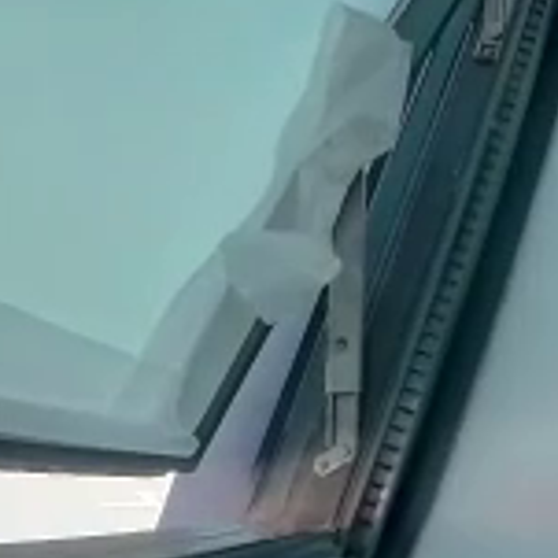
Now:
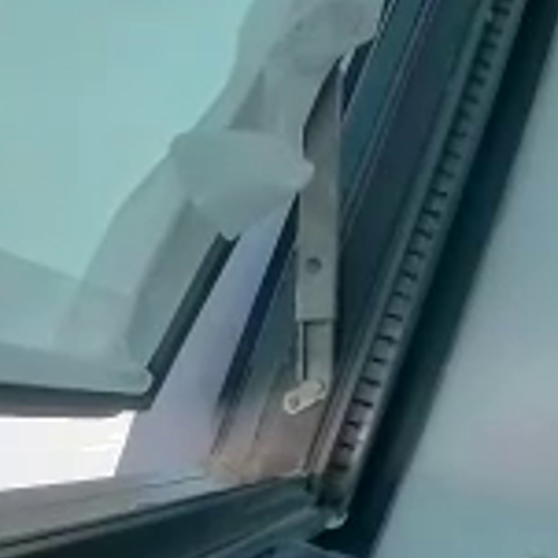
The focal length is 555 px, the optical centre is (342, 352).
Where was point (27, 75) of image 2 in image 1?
[103, 188]
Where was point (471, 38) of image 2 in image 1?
[476, 144]
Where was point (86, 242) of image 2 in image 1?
[145, 324]
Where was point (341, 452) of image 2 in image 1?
[366, 509]
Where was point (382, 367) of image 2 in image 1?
[401, 435]
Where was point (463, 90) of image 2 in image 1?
[470, 191]
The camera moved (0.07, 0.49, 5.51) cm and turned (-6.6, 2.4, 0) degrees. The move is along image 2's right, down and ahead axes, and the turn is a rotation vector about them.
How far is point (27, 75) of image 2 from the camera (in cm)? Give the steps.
Match in image 1: (103, 188)
Lens distortion: too large to triangulate
Depth by eye ≈ 24.7 cm
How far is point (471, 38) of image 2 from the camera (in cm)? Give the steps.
Match in image 1: (476, 144)
Lens distortion: too large to triangulate
Depth by eye ≈ 37.1 cm
